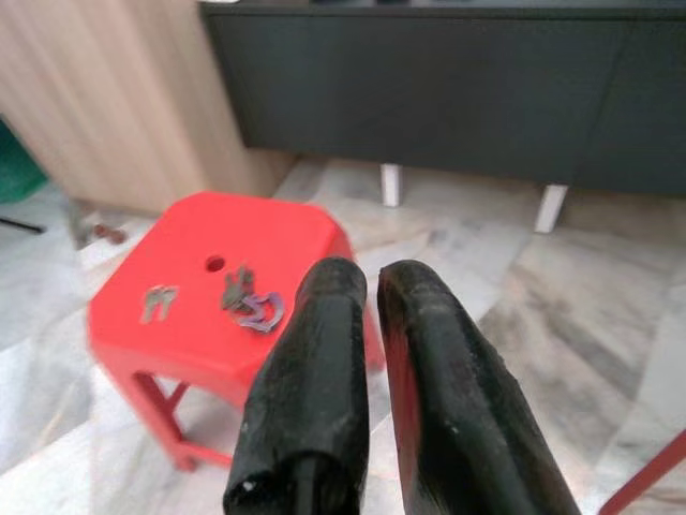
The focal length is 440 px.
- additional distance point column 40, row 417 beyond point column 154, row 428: 0.253 metres.
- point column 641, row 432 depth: 0.764 metres.
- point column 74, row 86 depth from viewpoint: 0.915 metres.
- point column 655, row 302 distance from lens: 0.921 metres.
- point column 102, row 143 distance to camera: 1.021 metres.
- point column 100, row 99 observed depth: 0.916 metres.
